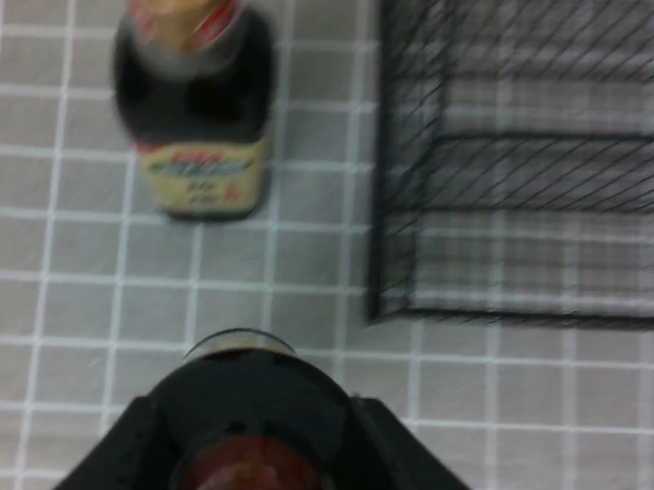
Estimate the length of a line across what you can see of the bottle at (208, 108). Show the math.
Real span ≈ 6.1 cm
Endpoints: (117, 108), (269, 108)
Span in the image = 269 - 117 = 152 px
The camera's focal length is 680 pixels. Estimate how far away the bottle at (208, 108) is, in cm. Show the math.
Depth = focal length × real span / span in the image = 680 × 6.1 / 152 = 27.3 cm
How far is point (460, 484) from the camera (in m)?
0.087
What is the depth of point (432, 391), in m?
0.433
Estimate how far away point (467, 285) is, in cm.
44.2
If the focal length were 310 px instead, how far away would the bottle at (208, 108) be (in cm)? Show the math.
Depth = focal length × real span / span in the image = 310 × 6.1 / 152 = 12.4 cm
